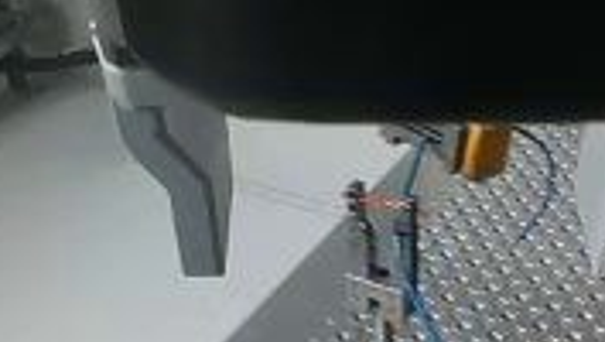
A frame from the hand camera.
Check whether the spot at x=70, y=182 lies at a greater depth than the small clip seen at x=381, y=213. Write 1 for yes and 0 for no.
1
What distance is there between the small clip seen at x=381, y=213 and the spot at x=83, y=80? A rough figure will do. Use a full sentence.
The Euclidean distance from the small clip seen at x=381, y=213 to the spot at x=83, y=80 measures 7 feet.
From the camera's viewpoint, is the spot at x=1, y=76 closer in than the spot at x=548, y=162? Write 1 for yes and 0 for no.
0
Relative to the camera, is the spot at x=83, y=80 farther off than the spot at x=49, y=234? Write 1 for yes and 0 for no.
1
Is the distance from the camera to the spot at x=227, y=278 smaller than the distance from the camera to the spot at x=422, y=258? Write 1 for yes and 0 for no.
0
